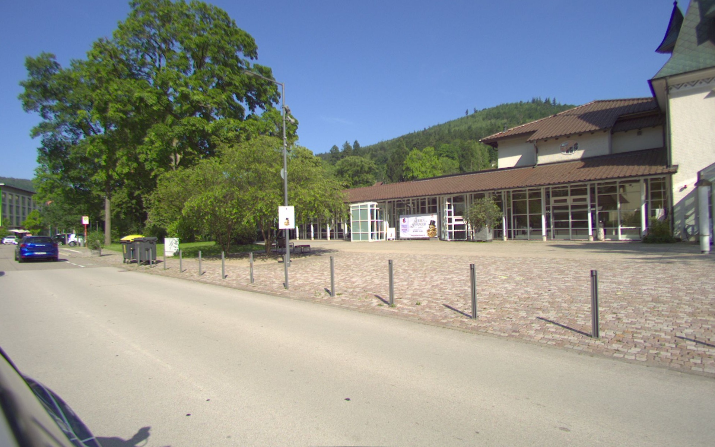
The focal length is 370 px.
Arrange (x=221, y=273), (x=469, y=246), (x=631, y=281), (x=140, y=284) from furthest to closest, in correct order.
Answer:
(x=469, y=246) → (x=221, y=273) → (x=140, y=284) → (x=631, y=281)

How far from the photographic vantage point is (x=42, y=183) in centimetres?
7336

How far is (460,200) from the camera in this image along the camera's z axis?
2829cm

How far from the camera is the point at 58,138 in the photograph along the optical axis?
3825 centimetres

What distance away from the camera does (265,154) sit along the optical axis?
56.1ft

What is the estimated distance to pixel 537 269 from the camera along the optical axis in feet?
35.7

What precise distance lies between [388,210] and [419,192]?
3.54 meters

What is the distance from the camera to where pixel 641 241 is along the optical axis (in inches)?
760

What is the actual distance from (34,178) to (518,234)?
87.5 meters

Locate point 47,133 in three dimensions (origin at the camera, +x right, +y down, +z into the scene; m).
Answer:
(-29.80, -8.45, 36.33)

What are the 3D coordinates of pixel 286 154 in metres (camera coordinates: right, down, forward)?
(-3.11, -3.11, 17.54)

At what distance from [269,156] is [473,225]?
13.6m

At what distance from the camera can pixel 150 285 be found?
11.6 metres

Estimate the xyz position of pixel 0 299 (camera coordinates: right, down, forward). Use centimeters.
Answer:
(-853, 182, 902)

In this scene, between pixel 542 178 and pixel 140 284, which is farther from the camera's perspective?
pixel 542 178

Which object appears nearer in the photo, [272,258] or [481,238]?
[272,258]

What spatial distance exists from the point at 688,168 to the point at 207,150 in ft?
92.8

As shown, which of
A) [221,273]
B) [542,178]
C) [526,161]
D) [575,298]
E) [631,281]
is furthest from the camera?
[526,161]

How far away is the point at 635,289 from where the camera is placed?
7771 millimetres

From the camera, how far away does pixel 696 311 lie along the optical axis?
591 cm

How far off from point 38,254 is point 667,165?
109 ft

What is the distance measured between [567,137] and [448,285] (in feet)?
68.9
